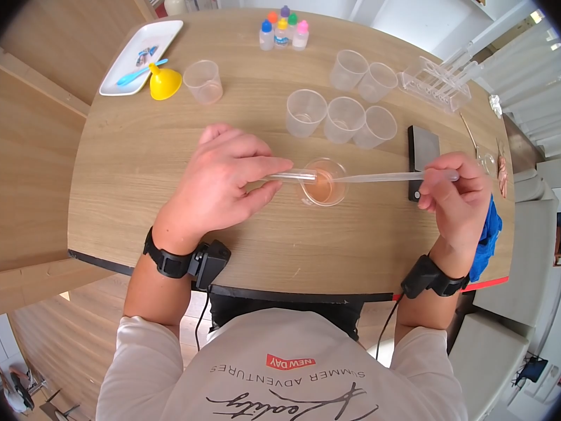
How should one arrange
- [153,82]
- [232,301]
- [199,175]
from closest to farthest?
[199,175], [153,82], [232,301]

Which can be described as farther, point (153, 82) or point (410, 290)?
point (153, 82)

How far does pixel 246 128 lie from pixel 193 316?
1.06 m

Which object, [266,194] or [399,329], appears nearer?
[266,194]

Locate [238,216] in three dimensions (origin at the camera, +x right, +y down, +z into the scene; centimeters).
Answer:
(-4.2, 0.6, 21.3)

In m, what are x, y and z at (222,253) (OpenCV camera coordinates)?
(-0.067, 0.049, 0.238)

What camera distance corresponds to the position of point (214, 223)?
20.9cm

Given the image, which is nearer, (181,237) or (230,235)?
(181,237)

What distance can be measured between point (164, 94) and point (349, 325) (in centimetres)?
61.8

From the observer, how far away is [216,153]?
0.617 ft

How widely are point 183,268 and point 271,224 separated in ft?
0.45

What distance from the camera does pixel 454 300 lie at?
222 mm

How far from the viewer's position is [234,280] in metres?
0.30

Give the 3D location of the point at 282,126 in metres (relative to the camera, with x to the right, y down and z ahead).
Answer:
(0.004, -0.129, 0.316)

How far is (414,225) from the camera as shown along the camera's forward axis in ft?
1.03

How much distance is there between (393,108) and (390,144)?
0.09m

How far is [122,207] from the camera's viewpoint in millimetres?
294

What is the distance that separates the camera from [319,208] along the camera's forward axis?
1.038ft

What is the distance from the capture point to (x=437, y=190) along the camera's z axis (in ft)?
0.52

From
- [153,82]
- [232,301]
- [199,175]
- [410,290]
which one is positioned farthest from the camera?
[232,301]

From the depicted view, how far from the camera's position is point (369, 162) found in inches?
12.64

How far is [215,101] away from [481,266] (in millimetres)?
605

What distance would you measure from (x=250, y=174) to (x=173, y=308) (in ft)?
0.69
